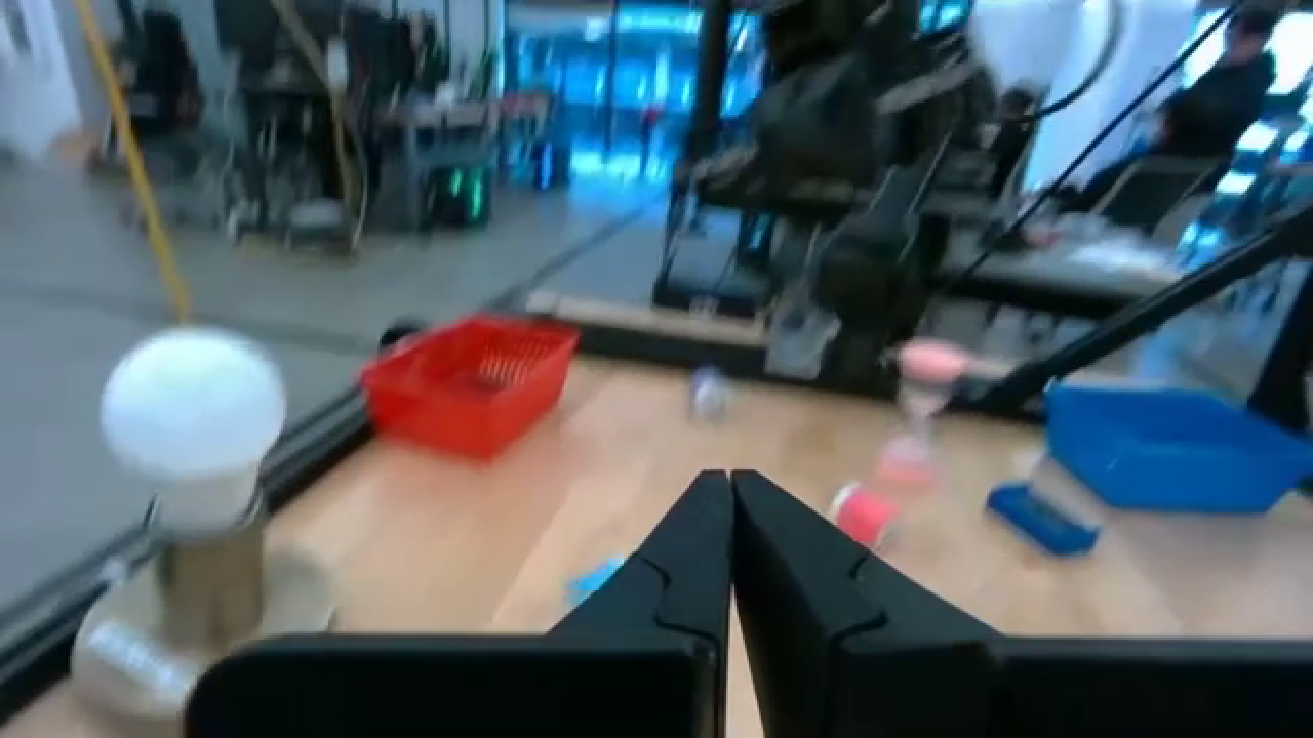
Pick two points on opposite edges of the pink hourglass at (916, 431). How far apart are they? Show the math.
True span ≈ 10.9 cm
Endpoints: (905, 485), (937, 341)
Span in the image = √((937 - 905)² + (485 - 341)²) = 148 px
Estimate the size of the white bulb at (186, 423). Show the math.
True span ≈ 6.0 cm
Endpoints: (160, 485), (226, 333)
Span in the image = √((226 - 160)² + (485 - 333)²) = 166 px
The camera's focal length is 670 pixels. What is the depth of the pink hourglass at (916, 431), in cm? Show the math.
Distance = focal length × true span / span in the image = 670 × 10.9 / 148 = 49.3 cm
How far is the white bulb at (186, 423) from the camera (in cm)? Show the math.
Distance = focal length × true span / span in the image = 670 × 6.0 / 166 = 24.2 cm
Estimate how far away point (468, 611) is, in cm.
34.3
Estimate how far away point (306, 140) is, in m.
3.85
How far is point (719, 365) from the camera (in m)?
0.65
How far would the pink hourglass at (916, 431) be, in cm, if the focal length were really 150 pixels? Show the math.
Distance = focal length × true span / span in the image = 150 × 10.9 / 148 = 11.0 cm
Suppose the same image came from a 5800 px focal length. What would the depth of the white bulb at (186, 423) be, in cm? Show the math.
Distance = focal length × true span / span in the image = 5800 × 6.0 / 166 = 209.6 cm
